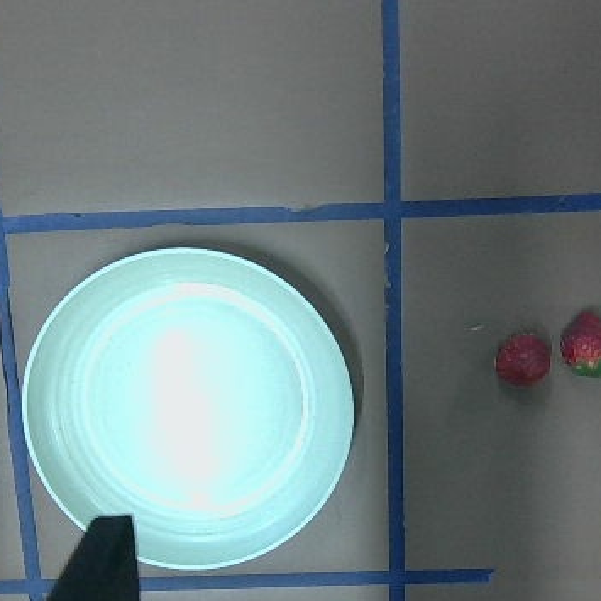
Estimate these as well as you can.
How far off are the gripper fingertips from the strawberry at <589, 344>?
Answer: 33.3cm.
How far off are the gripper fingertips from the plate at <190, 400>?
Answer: 33.9cm.
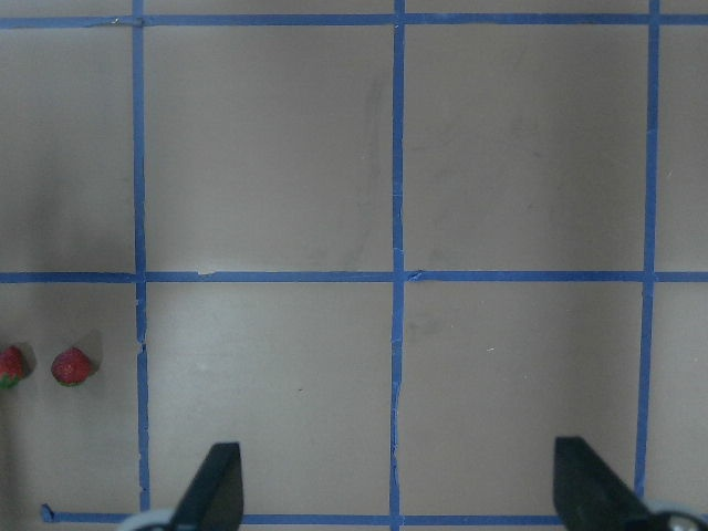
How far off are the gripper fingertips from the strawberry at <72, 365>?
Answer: 40.9cm.
